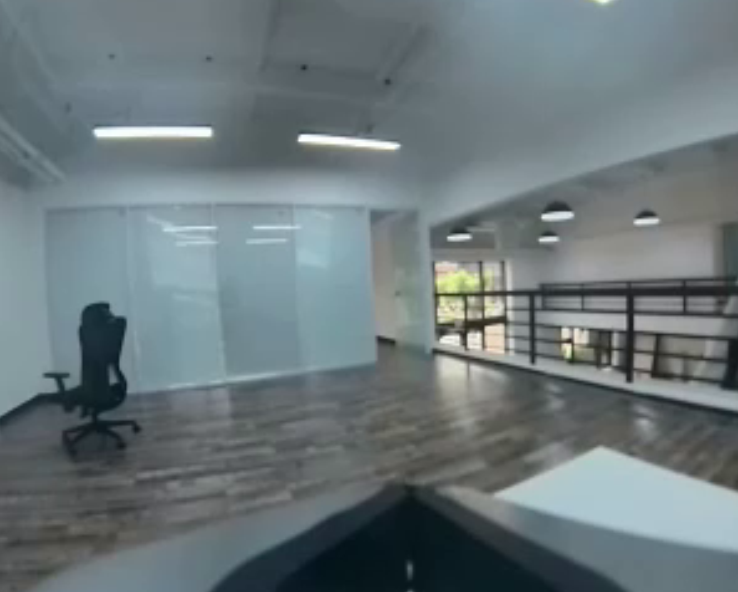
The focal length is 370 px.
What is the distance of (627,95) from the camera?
7.961 ft

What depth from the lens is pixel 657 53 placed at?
6.839ft

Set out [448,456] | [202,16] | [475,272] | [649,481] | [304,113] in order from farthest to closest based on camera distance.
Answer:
[475,272] > [304,113] > [202,16] > [448,456] > [649,481]

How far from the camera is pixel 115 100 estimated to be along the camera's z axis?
3.30 m

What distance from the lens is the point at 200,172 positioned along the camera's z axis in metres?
4.05

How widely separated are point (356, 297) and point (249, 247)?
4.794 feet

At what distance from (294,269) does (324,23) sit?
2667 millimetres

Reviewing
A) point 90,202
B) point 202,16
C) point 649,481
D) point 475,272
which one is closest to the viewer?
point 649,481

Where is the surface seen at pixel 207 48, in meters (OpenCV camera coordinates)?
(-1.509, -2.282, 2.995)

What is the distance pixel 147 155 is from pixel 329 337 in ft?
9.92

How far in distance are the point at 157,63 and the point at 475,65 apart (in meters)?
3.16

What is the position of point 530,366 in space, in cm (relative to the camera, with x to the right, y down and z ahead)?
(174.5, 76.6, 379.1)

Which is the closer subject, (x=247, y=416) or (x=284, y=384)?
(x=247, y=416)

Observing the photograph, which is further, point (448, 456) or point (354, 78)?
point (354, 78)

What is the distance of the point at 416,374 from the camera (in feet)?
13.46

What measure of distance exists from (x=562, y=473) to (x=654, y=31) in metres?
3.27

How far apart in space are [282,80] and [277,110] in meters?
0.59

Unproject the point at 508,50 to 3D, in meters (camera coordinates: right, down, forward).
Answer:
(1.324, -2.409, 3.153)

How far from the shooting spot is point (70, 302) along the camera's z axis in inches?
137.53

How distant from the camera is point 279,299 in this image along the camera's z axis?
4418 mm

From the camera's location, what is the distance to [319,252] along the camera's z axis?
462.7 centimetres

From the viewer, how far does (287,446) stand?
239.3cm

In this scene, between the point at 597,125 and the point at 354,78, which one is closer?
the point at 597,125
